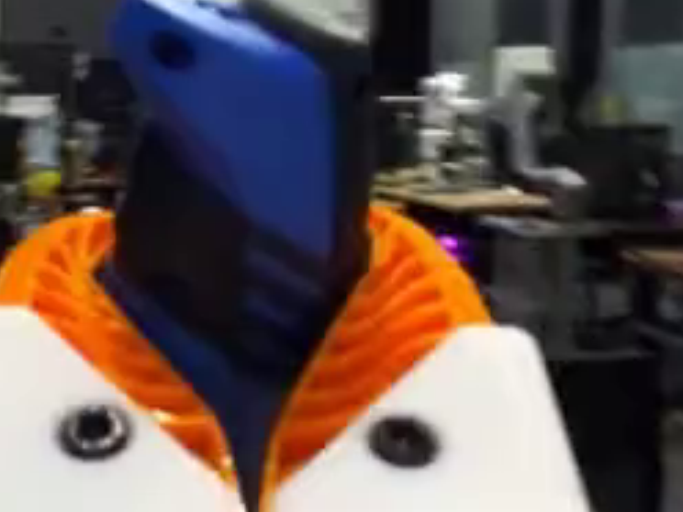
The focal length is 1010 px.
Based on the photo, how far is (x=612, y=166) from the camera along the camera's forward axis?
5203 mm

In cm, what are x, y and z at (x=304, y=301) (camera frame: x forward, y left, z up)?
(16.5, 0.6, -0.7)

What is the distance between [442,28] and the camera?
765.6 centimetres

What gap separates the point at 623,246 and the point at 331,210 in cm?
501.7

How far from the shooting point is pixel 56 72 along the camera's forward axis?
5972mm

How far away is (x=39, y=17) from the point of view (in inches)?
274.89

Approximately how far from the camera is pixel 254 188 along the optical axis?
6.40 inches

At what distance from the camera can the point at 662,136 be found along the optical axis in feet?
17.016

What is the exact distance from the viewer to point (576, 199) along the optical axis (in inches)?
189.34

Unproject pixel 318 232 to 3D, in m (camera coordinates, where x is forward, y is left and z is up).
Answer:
(0.163, 0.004, 0.004)

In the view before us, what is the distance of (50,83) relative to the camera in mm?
5971
